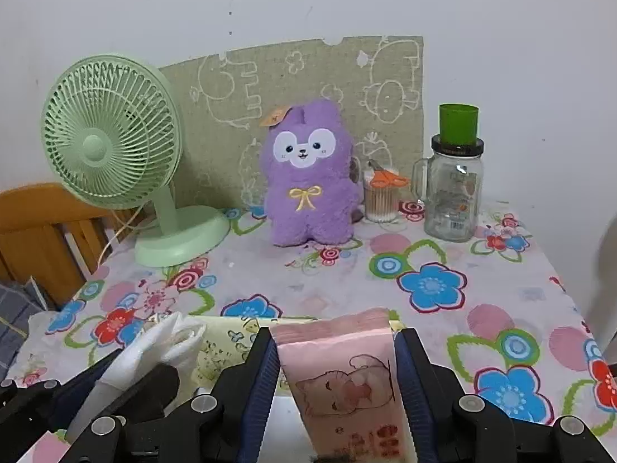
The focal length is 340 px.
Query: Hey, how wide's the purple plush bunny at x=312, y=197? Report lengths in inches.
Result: Best guess: 4.7 in.
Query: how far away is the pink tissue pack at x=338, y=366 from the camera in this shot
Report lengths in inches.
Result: About 4.4 in from the camera.
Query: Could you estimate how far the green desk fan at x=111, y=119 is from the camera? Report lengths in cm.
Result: Its depth is about 31.8 cm.
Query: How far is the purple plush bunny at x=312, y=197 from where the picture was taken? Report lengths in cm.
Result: The depth is 46.2 cm.
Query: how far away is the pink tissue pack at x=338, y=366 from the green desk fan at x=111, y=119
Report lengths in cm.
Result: About 38.6 cm apart.
